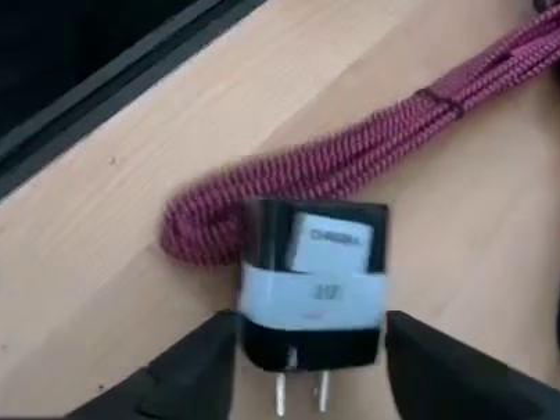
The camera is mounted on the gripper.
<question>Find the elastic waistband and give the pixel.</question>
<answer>No elastic waistband in view, so I can't say.</answer>
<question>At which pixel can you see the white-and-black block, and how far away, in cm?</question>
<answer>313,305, 10.2 centimeters</answer>
